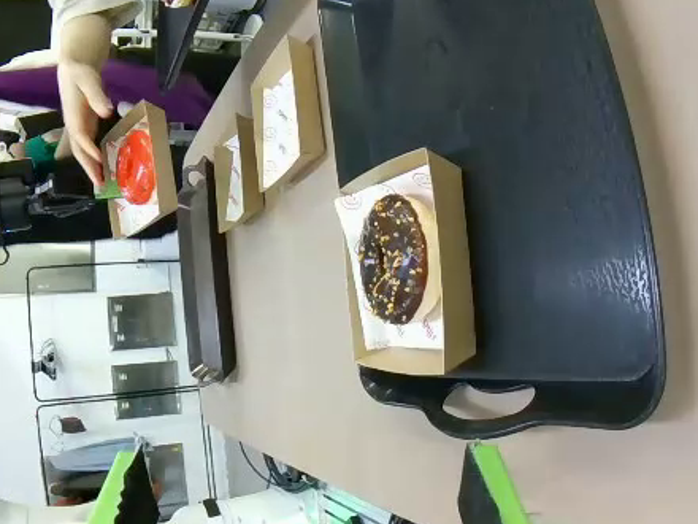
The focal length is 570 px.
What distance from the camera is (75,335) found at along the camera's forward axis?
4143 mm

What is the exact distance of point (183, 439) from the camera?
14.355 ft

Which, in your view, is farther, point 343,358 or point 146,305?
point 146,305

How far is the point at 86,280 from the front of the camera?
4249 millimetres

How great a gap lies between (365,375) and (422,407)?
0.08 m

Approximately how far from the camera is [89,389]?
4121 mm

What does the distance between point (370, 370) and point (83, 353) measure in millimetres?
4286

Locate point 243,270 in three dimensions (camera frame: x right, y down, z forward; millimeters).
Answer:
(-158, 13, 857)

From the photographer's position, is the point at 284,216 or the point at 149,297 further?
the point at 149,297

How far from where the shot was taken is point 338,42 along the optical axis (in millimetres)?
507

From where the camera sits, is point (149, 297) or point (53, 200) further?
point (149, 297)

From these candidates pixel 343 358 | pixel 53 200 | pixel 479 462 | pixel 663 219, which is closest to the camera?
pixel 479 462

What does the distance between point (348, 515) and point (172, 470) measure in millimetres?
3919

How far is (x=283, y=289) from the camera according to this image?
2.330ft

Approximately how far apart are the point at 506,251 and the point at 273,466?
87.3cm

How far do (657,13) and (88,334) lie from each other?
14.998ft

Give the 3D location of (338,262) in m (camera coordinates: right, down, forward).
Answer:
(-0.010, 0.001, 0.567)

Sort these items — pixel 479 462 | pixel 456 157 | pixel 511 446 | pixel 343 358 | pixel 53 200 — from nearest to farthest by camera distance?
pixel 479 462 → pixel 511 446 → pixel 456 157 → pixel 343 358 → pixel 53 200

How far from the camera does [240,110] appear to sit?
852 mm

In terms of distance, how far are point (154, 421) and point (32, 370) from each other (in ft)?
3.51

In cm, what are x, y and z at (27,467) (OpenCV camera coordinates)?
(-247.9, 158.1, 378.4)

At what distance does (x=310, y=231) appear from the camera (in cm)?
62.9

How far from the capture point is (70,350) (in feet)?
13.49
